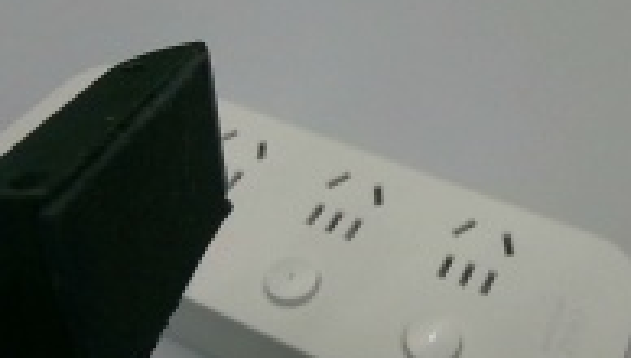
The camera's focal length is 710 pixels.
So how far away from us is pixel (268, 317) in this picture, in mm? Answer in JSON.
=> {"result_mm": 194}
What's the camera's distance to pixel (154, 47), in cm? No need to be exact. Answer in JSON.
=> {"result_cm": 33}
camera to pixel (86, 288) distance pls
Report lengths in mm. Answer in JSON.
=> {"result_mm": 75}
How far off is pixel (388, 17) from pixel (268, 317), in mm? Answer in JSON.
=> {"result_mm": 176}
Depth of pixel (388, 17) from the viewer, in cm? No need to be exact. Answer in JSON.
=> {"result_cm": 32}
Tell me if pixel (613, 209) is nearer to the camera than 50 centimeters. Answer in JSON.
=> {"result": true}
